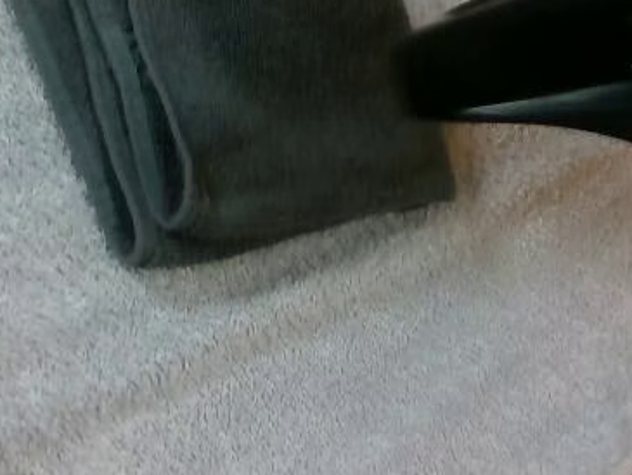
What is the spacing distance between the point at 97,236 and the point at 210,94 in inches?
2.84

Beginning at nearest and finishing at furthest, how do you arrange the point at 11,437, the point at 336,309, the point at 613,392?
1. the point at 11,437
2. the point at 336,309
3. the point at 613,392

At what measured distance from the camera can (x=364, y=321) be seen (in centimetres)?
42.4

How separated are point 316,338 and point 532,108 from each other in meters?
0.15

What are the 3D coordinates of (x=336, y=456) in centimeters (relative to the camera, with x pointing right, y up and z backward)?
(0.8, -8.3, -39.9)

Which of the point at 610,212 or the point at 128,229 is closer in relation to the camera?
the point at 128,229

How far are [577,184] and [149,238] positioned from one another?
232 mm

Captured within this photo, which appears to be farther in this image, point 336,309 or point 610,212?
point 610,212

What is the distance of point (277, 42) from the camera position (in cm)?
41.1

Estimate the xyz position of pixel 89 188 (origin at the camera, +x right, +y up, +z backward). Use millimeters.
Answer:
(-81, 18, -377)

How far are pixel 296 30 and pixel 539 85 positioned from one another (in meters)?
0.15

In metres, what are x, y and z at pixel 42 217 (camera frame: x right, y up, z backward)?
(-0.095, 0.007, -0.366)

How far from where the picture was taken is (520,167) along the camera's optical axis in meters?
0.50

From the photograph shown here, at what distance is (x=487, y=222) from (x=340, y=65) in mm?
106

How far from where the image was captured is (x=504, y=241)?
477mm

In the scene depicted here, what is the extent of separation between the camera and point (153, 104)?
1.278 feet

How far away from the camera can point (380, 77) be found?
0.43 metres

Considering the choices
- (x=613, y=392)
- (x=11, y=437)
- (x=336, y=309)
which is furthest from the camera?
(x=613, y=392)

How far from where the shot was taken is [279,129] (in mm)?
410

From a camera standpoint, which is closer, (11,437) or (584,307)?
(11,437)

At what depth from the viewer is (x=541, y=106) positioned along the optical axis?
29.1 cm

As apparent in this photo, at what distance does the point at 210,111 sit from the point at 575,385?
207 millimetres

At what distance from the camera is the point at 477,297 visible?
45.9 centimetres
